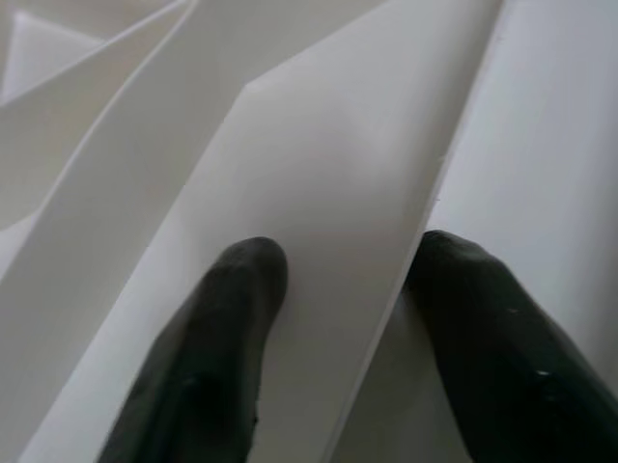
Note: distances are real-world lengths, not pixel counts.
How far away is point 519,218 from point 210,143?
0.098m

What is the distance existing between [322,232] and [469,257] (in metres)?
0.044

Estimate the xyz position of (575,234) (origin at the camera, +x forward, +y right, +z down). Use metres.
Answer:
(0.094, 0.062, 0.001)

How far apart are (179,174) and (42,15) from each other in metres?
0.077

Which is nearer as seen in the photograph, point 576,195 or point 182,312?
point 182,312

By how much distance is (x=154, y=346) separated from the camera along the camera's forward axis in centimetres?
6.7

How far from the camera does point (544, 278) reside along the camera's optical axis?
9.0 centimetres

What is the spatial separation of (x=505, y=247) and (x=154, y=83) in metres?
0.104

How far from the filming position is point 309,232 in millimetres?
115

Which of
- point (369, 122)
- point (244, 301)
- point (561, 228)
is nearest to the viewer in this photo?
point (244, 301)

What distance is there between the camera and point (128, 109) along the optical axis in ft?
0.361

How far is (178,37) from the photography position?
113mm

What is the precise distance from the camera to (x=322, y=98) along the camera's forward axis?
0.130 metres

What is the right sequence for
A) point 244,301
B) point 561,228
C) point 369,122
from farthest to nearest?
point 369,122, point 561,228, point 244,301

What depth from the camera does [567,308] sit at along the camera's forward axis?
0.087 meters

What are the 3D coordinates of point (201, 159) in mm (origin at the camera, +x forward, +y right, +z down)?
(135, -39, -24)

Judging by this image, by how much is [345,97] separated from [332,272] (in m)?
0.059

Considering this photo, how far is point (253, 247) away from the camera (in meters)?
0.086

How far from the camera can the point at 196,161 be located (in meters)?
0.134

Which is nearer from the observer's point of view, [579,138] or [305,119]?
[579,138]

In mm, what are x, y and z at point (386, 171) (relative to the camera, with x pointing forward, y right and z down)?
(112, 21, -17)

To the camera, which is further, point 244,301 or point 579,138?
point 579,138

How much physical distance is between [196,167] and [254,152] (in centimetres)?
2.1
